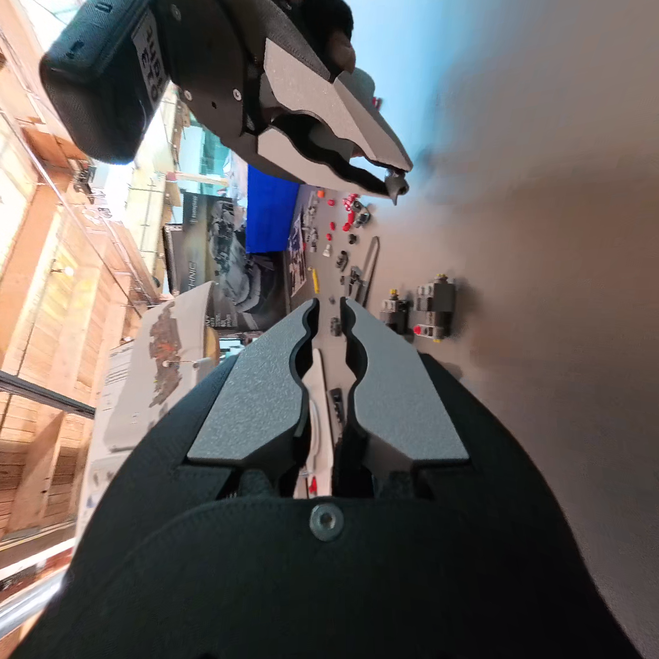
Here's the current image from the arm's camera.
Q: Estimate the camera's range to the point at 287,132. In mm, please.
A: 180 mm
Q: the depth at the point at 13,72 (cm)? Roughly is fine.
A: 301 cm
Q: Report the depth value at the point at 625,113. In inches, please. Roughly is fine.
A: 3 in
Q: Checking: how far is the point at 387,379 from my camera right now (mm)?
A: 84 mm
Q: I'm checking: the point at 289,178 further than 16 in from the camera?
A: no
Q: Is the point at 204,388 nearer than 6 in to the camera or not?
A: yes
